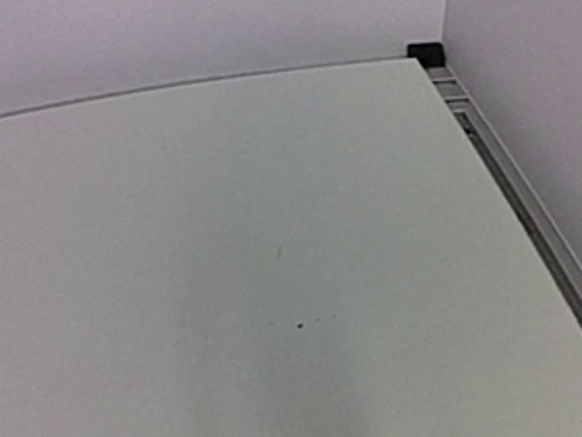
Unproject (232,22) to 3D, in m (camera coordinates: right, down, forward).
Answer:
(-0.048, -0.155, 0.513)

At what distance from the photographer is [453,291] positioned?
0.33m

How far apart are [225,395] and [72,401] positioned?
0.07 meters

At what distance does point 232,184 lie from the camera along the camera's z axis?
404 millimetres

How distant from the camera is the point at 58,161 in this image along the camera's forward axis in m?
0.43

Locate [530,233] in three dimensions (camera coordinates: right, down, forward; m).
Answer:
(0.138, 0.007, 0.368)

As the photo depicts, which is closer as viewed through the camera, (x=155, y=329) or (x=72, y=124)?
(x=155, y=329)

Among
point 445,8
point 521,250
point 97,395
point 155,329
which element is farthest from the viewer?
point 445,8

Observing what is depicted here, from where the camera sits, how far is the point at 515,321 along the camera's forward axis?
1.025 ft

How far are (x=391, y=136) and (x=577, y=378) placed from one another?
209mm

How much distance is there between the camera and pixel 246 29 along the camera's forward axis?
521 mm

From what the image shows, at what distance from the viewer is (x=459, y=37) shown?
0.51 m

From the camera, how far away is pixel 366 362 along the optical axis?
30.0 centimetres

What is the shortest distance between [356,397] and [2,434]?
16.5cm

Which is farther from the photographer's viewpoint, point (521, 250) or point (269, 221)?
point (269, 221)

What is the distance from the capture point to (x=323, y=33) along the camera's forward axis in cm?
53.3

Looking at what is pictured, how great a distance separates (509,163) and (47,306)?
29.8 cm

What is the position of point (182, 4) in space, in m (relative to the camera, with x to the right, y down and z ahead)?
(-0.086, -0.165, 0.498)

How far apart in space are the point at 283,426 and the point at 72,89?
364 mm

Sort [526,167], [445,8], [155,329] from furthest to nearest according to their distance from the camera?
[445,8] → [526,167] → [155,329]

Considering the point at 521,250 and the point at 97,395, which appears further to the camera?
the point at 521,250

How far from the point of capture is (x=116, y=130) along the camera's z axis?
0.46 m

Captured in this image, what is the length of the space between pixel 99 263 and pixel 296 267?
0.360 feet
